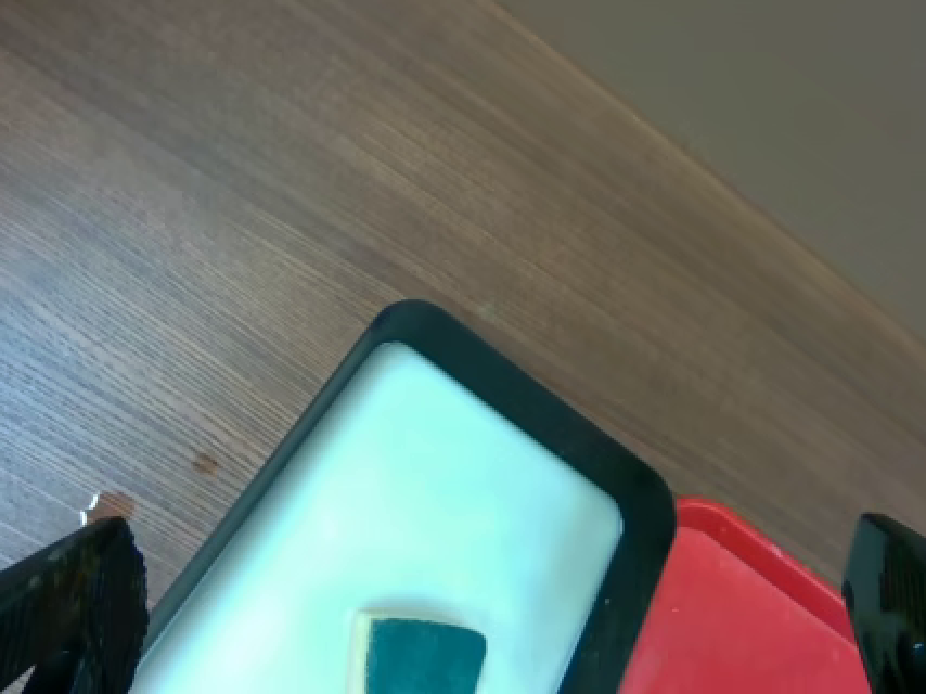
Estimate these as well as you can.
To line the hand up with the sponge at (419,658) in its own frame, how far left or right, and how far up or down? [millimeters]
The gripper should go 31mm left and 188mm down.
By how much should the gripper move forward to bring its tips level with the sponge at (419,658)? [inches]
Roughly 5.0in ahead of the tips.
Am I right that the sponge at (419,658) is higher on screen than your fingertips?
No.
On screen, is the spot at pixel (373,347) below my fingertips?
No.
